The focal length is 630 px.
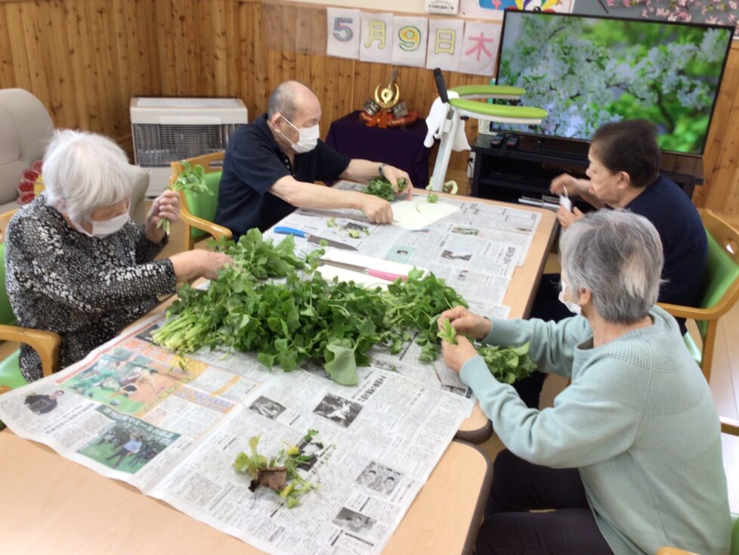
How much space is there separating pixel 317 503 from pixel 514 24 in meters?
3.71

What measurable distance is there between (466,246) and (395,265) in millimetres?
372

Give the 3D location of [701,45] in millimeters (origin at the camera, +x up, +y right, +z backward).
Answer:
(1361, 1951, -3701)

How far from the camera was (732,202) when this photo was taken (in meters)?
4.35

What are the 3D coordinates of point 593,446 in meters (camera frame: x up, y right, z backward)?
(-0.33, 0.44, -1.24)

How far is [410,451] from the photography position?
1.27m

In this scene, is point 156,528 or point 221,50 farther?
point 221,50

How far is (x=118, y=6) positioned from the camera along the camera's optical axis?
4.89m

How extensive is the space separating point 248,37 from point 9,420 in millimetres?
4575

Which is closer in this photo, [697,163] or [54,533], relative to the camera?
[54,533]

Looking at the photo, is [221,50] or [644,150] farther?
[221,50]

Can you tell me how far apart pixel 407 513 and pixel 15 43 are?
4140mm

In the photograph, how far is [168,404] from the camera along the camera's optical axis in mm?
1357

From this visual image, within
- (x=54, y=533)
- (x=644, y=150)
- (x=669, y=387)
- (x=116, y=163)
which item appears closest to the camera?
(x=54, y=533)

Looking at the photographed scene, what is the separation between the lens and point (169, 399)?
137 centimetres

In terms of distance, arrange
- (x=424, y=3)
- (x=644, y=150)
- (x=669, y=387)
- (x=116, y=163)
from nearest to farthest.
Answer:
(x=669, y=387) → (x=116, y=163) → (x=644, y=150) → (x=424, y=3)

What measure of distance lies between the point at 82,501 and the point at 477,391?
812 mm

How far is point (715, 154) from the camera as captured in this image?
14.0 ft

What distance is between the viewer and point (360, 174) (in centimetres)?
296

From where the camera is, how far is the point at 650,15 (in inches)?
157

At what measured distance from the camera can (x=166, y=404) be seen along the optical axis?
4.45 ft

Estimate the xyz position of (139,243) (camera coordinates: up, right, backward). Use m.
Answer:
(0.11, -0.74, -2.04)

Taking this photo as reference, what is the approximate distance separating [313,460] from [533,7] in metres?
3.93
